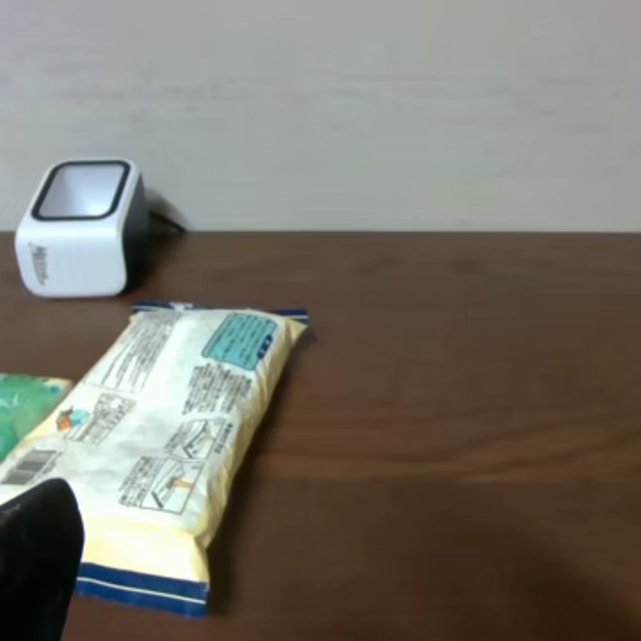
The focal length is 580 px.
**How big is the sideways gap from the hand to the long white snack bag @ (143, 437), and which way?
(A) right by 4.5 inches (B) left by 4.5 inches**
(B) left by 4.5 inches

**Would the white barcode scanner @ (82, 228) remain out ahead of the end effector after it moves 30 inches forward?
(A) No (B) Yes**
(A) No

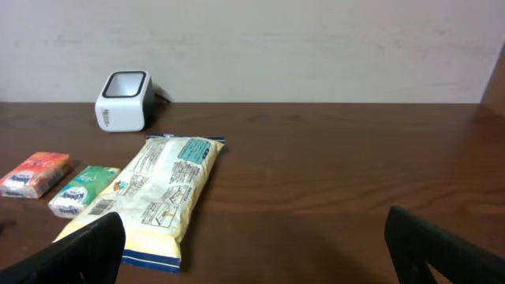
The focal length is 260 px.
**How big is the sideways gap from the hand to the long white snack bag @ (151, 194), and which way?
(A) right by 4.5 inches (B) left by 4.5 inches**
(B) left by 4.5 inches

**Would the white barcode scanner @ (125, 102) remain out ahead of the end effector after it moves 11 inches forward?
(A) No (B) Yes**
(B) Yes

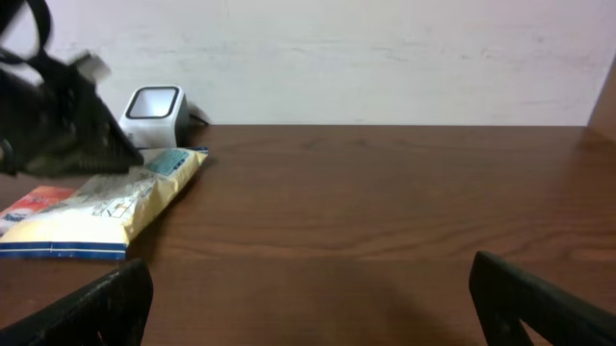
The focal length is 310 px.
**How big is the sideways gap from the hand to the red-orange packet @ (43, 196), and which way?
(A) left by 11.9 inches (B) right by 11.9 inches**
(A) left by 11.9 inches

**Would the long white snack bag @ (87, 227) remain out ahead of the end effector after it moves 3.4 inches forward?
(A) Yes (B) No**
(A) Yes

